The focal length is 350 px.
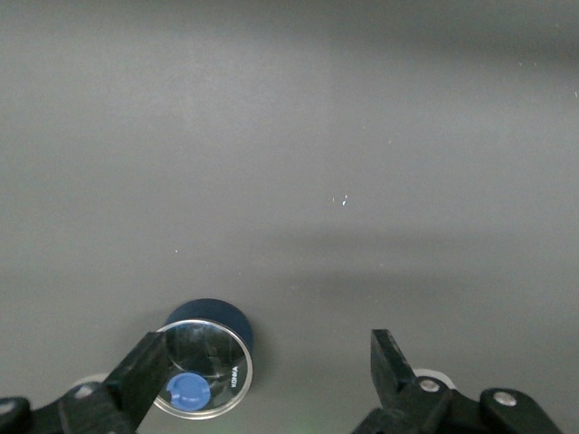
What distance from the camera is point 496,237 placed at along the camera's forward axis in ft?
1.958

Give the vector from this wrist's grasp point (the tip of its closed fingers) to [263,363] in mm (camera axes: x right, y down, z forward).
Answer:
(-41, 194, 464)

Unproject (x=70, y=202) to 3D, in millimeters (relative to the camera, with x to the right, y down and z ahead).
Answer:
(-353, -28, 552)

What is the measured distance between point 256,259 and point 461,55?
1.485 feet

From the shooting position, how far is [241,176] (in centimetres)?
55.6

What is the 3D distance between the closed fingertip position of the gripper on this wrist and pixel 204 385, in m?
0.380

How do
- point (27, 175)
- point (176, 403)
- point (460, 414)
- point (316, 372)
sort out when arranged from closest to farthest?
point (460, 414), point (176, 403), point (27, 175), point (316, 372)

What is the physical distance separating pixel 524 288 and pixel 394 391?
24.99 inches

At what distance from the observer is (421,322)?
24.62 inches

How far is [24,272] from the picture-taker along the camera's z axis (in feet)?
1.879

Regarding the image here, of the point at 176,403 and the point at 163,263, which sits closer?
the point at 176,403

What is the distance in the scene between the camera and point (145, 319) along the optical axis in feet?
1.970

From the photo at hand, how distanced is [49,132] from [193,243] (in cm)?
27.3

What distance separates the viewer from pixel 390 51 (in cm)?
52.6

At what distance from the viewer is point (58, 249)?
0.567 meters

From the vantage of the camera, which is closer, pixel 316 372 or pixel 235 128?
pixel 235 128

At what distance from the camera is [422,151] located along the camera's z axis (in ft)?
1.836

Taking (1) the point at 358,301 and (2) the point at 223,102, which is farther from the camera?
(1) the point at 358,301

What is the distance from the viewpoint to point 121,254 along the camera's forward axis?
1.884ft

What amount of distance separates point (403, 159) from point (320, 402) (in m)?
0.465

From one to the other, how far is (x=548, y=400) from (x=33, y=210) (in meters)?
0.983

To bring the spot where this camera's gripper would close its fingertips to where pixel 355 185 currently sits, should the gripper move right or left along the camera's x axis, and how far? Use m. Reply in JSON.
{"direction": "right", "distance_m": 0.113}

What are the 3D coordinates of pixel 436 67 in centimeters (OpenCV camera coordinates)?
(22.1, -23.5, 53.3)

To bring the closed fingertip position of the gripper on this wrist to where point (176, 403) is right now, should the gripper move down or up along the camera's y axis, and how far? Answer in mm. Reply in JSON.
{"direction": "down", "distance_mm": 196}

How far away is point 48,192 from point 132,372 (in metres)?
0.550

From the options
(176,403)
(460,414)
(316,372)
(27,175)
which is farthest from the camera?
(316,372)

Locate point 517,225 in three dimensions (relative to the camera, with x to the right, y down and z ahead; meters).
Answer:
(0.384, 0.008, 0.594)
